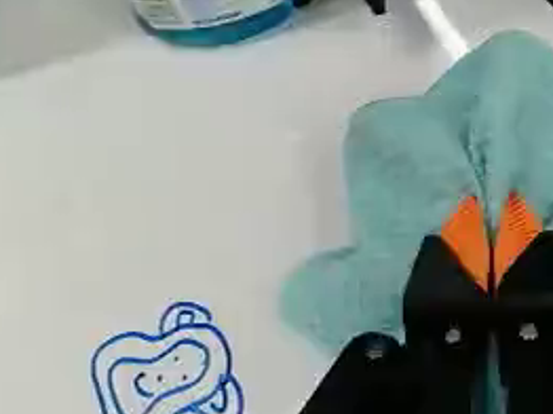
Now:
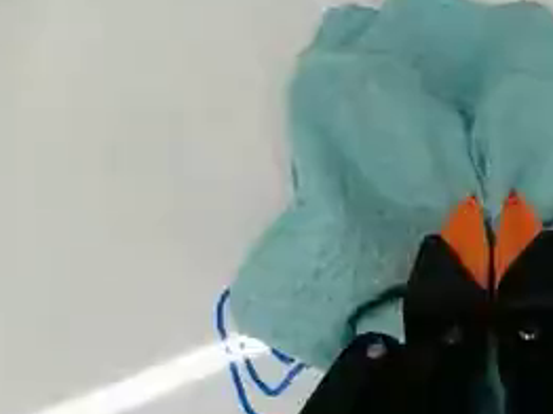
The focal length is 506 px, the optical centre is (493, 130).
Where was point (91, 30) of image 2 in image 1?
[3, 150]
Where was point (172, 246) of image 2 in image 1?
[57, 312]
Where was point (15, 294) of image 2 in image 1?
out of view
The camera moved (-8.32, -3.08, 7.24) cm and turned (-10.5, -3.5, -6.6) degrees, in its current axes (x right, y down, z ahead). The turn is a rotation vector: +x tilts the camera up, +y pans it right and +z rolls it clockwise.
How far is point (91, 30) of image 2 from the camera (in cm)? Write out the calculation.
In image 1: (3, 150)
Lens distortion: too large to triangulate
Depth by eye ≈ 26.5 cm
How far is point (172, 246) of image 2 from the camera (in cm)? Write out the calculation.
In image 1: (57, 312)
Lens distortion: small
Without the rotation = (57, 312) rotated by (10.5, 3.5, 6.6) degrees = (112, 162)
Parallax in y = 162 - 246 = -84 px
Pixels from centre = 162 - 130 = 32 px
Depth = (focal length × move down - pixels from centre × move ahead) / parallax = (506 × (-3.08) - 32 × 7.24) / (-84) = (-1558.48 - 231.68) / (-84) = -1790.16 / (-84) = 21.3 cm
